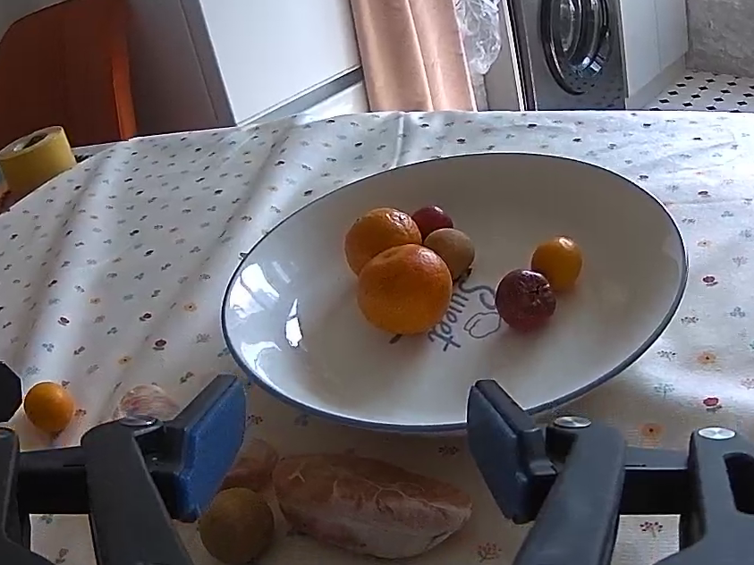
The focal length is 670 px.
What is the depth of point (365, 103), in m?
1.37
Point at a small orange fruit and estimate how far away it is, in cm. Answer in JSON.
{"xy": [559, 256], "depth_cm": 29.8}
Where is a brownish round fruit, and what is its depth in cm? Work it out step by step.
Location: (524, 296)
Endpoints: (509, 271), (539, 327)
Span in pixels = √((539 − 509)² + (327 − 271)²) = 64 px
Physical span ≈ 2.8 cm
Depth = focal length × physical span / span in pixels = 670 × 2.8 / 64 = 29.3 cm
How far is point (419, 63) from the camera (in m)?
1.34
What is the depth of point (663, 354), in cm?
25.9
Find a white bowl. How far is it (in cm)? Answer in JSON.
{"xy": [296, 328], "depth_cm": 31.7}
